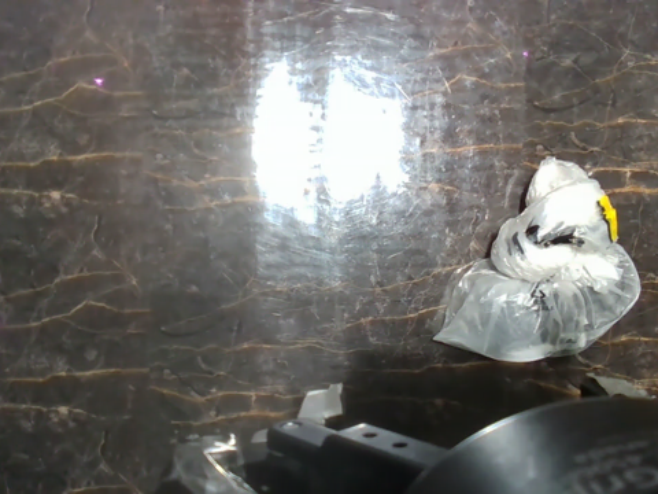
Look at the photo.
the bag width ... 12 centimetres.
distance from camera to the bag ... 36 centimetres.
